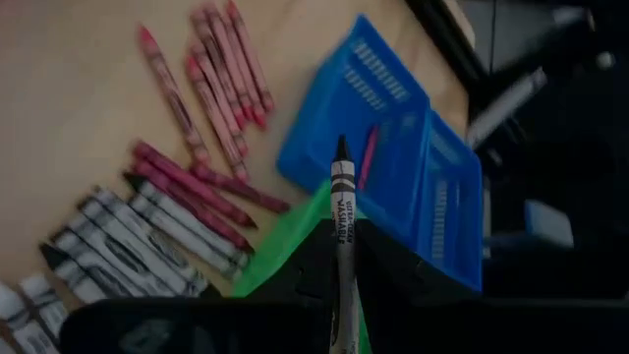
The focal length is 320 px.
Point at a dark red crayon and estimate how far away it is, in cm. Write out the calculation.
Pixel: (144, 152)
Edges: (136, 146), (257, 227)
Apparent size = √((257 - 136)² + (227 - 146)²) = 146 px
Actual size ≈ 9.0 cm
Distance from the camera = focal length × actual size / apparent size = 320 × 9.0 / 146 = 19.7 cm
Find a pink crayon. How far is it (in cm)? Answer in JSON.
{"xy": [258, 75], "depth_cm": 24.5}
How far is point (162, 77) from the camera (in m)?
0.197
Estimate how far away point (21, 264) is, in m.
0.141
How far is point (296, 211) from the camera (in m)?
0.205
